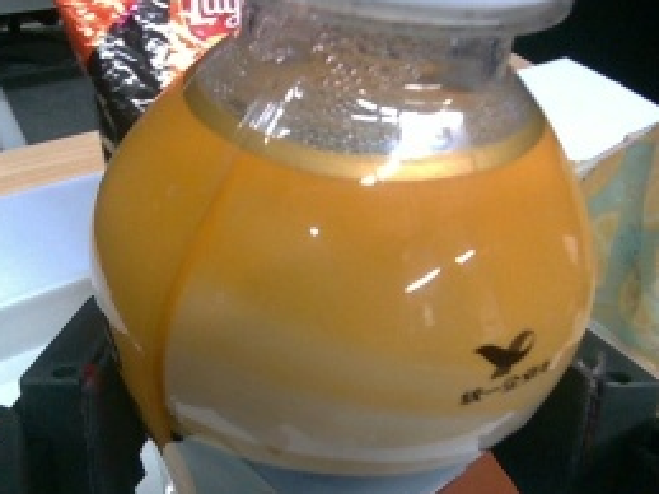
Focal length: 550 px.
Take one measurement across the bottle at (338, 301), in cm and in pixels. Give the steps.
Real span ≈ 6.0 cm
Opposite edges: (100, 301), (589, 301)
Span in the image = 589 − 100 = 489 px
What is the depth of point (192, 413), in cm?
6.8
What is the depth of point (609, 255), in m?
0.248
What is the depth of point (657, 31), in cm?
115.6
